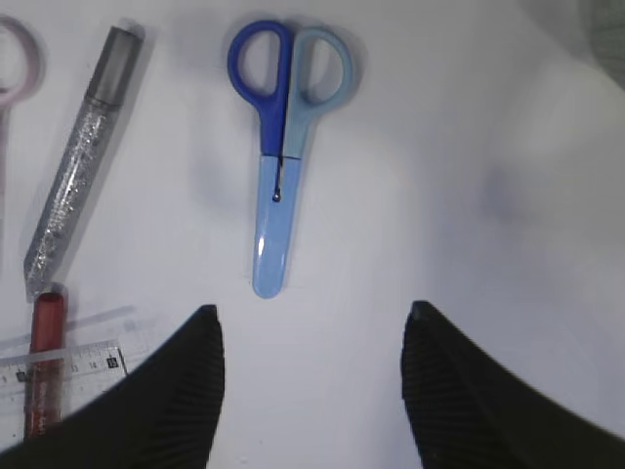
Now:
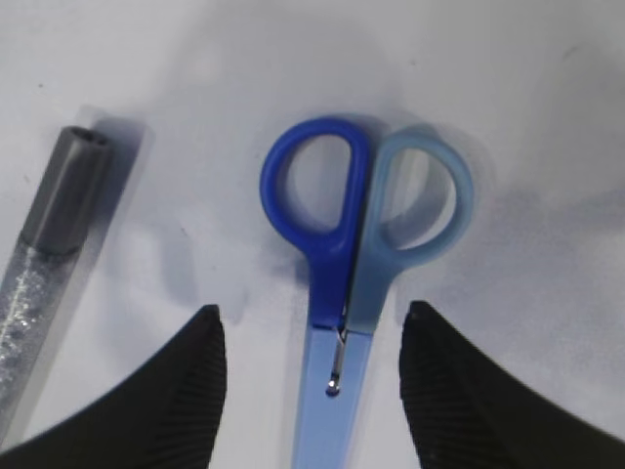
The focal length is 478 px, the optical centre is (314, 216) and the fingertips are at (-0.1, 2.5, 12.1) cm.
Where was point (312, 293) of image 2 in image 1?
[261, 134]
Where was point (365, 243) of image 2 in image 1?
[291, 100]
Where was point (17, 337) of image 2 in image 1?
[84, 157]
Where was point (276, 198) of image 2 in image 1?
[237, 72]
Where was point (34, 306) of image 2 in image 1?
[94, 137]
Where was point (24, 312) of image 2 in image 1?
[88, 141]
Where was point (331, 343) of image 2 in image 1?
[274, 165]
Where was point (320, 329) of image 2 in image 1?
[267, 156]
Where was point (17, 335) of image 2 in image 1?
[84, 156]
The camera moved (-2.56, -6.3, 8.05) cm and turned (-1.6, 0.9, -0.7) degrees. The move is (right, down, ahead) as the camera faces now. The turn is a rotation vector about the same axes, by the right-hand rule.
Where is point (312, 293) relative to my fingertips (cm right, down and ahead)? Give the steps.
Same point in image 1: (261, 134)
Lens distortion: small
Without the rotation = (261, 134) rotated by (1.6, -0.9, 0.7) degrees = (254, 119)
Disparity in y = 119 - 293 = -174 px
Pixels from centre = 119 - 216 = -97 px
Depth = (focal length × move down - pixels from centre × move ahead) / disparity = (478 × (-6.3) - (-97) × 8.05) / (-174) = (-3011.4 - (-780.85)) / (-174) = -2230.55 / (-174) = 12.8 cm
Right of the camera = (x - centre x) × depth / focal length = (312 - 314) × 12.8 / 478 = -0.1 cm
Down from the camera = (y - centre y) × depth / focal length = (293 - 216) × 12.8 / 478 = 2.1 cm
From the fingertips = (right, down, depth) - fingertips = (-0.1, 2.1, 12.8) - (-0.1, 2.5, 12.1) = (0.0, -0.4, 0.7) cm
Between the fingers? maybe
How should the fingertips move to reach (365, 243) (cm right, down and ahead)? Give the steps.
Same point in image 1: (291, 100)
Lens distortion: small
Without the rotation = (291, 100) rotated by (1.6, -0.9, 0.7) degrees = (285, 85)
Disparity in y = 85 - 243 = -158 px
Pixels from centre = 85 - 216 = -131 px
Depth = (focal length × move down - pixels from centre × move ahead) / disparity = (478 × (-6.3) - (-131) × 8.05) / (-158) = (-3011.4 - (-1054.55)) / (-158) = -1956.85 / (-158) = 12.4 cm
Right of the camera = (x - centre x) × depth / focal length = (365 - 314) × 12.4 / 478 = 1.3 cm
Down from the camera = (y - centre y) × depth / focal length = (243 - 216) × 12.4 / 478 = 0.7 cm
From the fingertips = (right, down, depth) - fingertips = (1.3, 0.7, 12.4) - (-0.1, 2.5, 12.1) = (1.4, -1.8, 0.3) cm
Between the fingers? maybe
